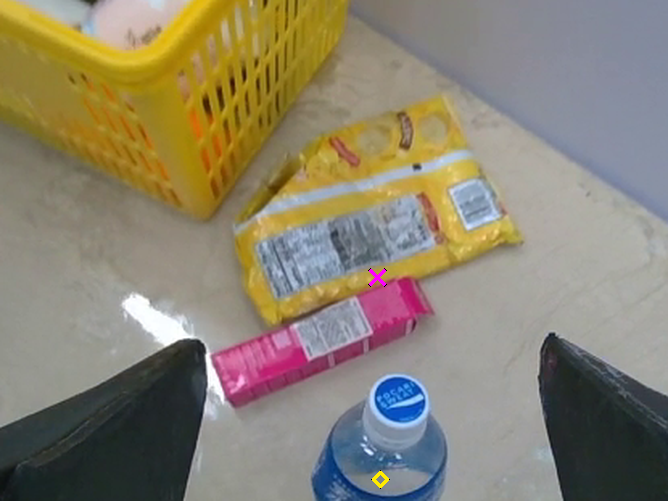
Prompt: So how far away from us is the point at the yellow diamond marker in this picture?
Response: 313 millimetres

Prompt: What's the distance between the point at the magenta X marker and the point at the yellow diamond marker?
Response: 228 millimetres

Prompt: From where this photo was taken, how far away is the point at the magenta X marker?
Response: 521 millimetres

